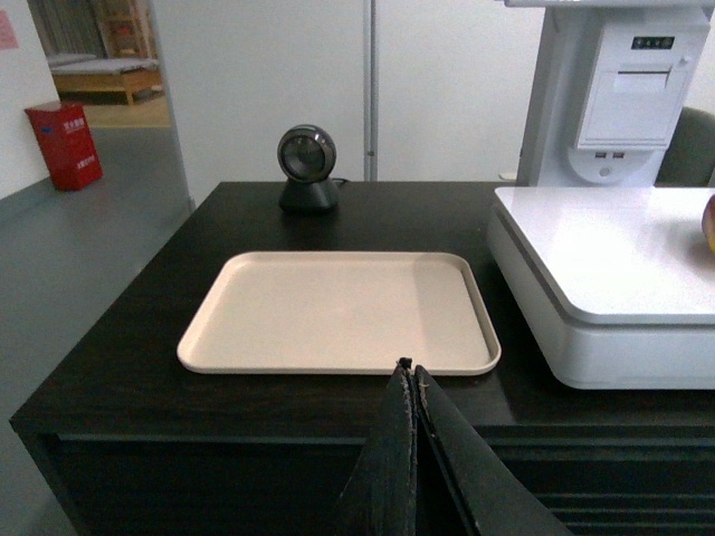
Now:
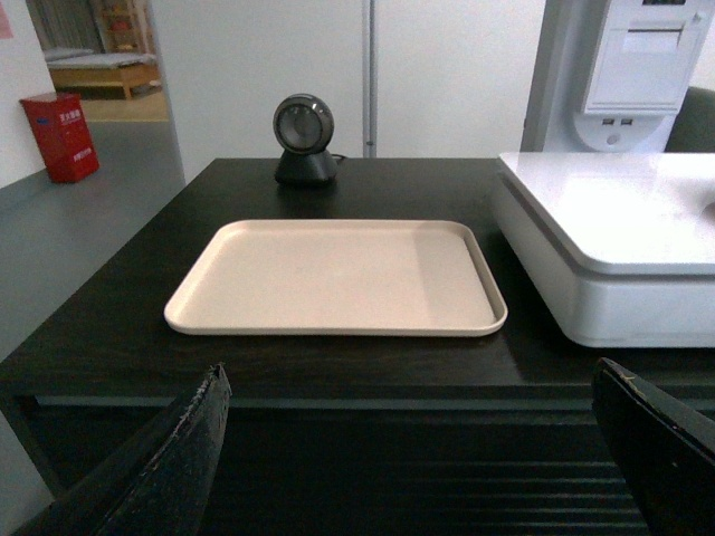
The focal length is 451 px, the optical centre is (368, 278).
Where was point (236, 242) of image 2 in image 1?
[243, 275]
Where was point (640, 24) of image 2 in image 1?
[630, 66]
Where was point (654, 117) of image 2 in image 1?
[644, 152]
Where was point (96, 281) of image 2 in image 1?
[111, 316]
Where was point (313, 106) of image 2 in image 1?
[316, 137]
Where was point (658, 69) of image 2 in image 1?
[647, 109]
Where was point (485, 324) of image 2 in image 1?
[480, 363]
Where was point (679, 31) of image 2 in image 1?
[667, 73]
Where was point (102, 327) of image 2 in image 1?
[118, 365]
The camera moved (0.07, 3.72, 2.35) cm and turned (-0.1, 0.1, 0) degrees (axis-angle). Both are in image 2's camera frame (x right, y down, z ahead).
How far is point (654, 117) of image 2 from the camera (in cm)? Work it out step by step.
Match in image 1: (644, 152)
Lens distortion: small
Corrected for the turn = (644, 152) rotated by (0.1, -0.1, 0) degrees = (643, 151)
Disparity in y = 151 - 117 = 34 px
Pixels from centre = 151 - 278 = -127 px
Depth = (focal length * move down - pixels from centre * move ahead) / disparity = (451 * 3.72 - (-127) * 2.35) / 34 = (1677.72 - (-298.45)) / 34 = 1976.17 / 34 = 58.1 cm
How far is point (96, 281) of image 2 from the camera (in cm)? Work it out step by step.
Match in image 1: (111, 316)
Lens distortion: small
Corrected for the turn = (111, 316) rotated by (0.1, -0.1, 0) degrees = (110, 315)
Disparity in y = 315 - 281 = 34 px
Pixels from centre = 315 - 278 = 37 px
Depth = (focal length * move down - pixels from centre * move ahead) / disparity = (451 * 3.72 - 37 * 2.35) / 34 = (1677.72 - 86.95) / 34 = 1590.77 / 34 = 46.8 cm
